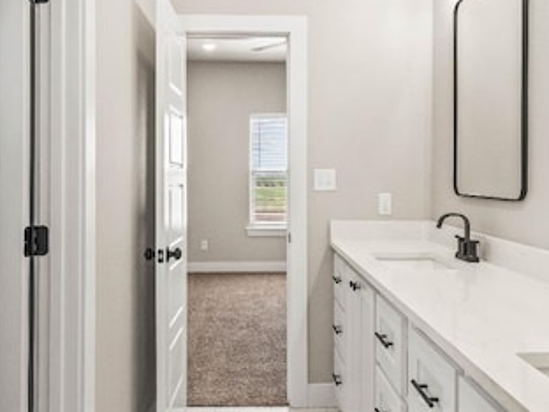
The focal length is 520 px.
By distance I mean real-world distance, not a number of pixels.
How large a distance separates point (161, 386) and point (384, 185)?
1.57 m

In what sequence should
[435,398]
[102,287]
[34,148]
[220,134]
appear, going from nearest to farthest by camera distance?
[435,398]
[34,148]
[102,287]
[220,134]

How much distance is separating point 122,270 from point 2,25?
3.34 ft

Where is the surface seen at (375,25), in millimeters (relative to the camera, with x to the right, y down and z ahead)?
(568, -1014, 2895)

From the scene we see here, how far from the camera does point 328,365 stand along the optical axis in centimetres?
301

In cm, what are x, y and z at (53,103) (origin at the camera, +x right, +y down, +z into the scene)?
(-65, -31, 154)

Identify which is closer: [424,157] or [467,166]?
[467,166]

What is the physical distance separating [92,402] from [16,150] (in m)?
0.81

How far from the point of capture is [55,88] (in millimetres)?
1539

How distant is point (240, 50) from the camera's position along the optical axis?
6064mm

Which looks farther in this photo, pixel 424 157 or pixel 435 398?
pixel 424 157

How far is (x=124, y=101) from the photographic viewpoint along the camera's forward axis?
6.98ft

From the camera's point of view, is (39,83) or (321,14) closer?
(39,83)

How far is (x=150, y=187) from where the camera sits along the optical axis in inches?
107

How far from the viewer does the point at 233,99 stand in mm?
6780

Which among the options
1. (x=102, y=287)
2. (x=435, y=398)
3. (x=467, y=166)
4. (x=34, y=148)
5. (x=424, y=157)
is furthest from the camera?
(x=424, y=157)

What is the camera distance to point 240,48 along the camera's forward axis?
5.97 metres

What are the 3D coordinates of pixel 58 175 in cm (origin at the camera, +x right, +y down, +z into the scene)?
(-64, -9, 155)

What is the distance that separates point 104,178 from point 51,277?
431 mm

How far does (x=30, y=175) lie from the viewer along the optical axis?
156cm

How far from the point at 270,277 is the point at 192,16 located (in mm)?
4284

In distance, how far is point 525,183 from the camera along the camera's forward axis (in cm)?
196

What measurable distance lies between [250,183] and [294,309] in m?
4.08
